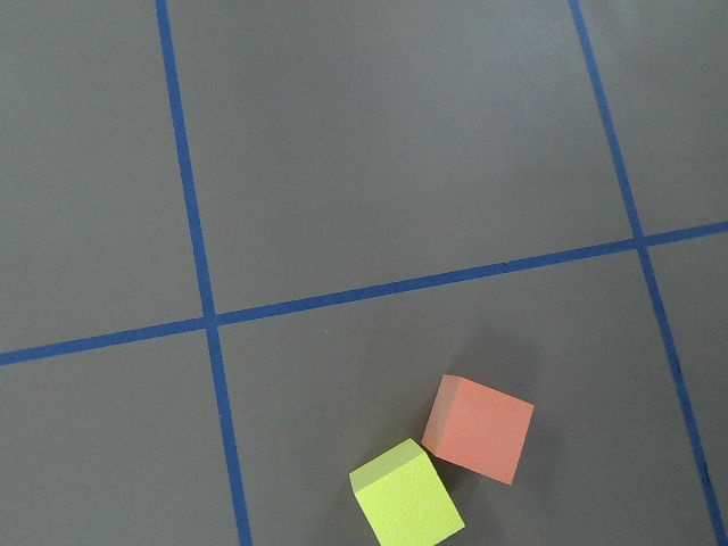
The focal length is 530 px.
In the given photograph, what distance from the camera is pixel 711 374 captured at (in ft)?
1.375

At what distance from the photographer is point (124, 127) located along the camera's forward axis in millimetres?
438

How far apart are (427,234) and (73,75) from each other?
325 mm

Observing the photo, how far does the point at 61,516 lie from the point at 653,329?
1.605ft

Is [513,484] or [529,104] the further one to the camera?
[529,104]

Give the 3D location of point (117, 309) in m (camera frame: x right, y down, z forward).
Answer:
(-0.198, 0.028, 0.424)

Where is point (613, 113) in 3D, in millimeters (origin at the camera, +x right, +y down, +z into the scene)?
(208, -135, 439)

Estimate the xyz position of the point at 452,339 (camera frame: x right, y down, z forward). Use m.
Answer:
(0.070, 0.051, 0.422)

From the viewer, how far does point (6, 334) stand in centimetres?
42.1

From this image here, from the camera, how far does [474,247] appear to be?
1.406 feet

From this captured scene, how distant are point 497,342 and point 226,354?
0.216 m

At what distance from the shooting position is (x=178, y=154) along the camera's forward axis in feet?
1.429

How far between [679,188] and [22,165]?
54.2 cm

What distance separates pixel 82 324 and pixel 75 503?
0.456ft

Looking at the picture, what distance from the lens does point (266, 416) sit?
416 mm

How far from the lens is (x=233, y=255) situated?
42.8 cm

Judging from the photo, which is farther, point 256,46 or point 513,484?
point 256,46

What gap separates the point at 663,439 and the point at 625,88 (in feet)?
0.945

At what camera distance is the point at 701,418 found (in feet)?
1.364

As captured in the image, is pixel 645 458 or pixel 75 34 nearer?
pixel 645 458

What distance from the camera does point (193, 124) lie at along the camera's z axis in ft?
1.436
